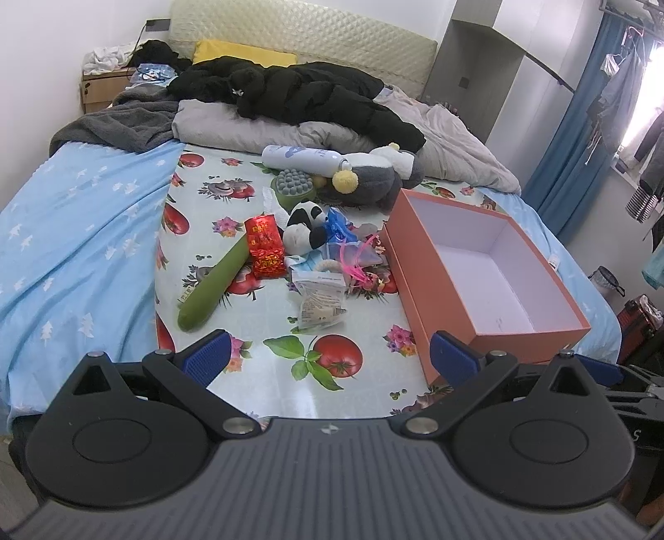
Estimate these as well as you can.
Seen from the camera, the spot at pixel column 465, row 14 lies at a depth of 149 cm.
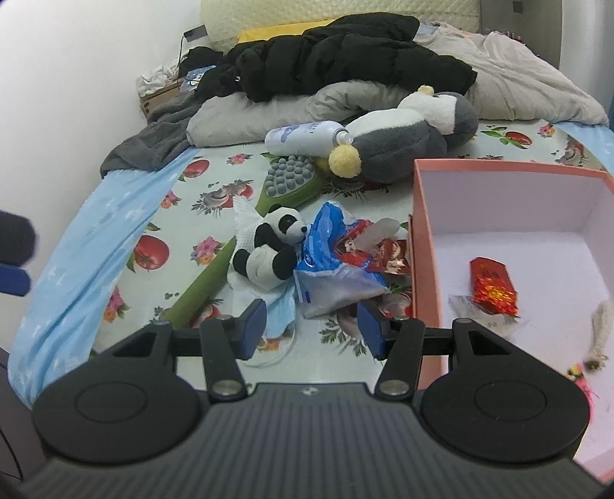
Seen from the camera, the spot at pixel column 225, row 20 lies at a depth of 141 cm.
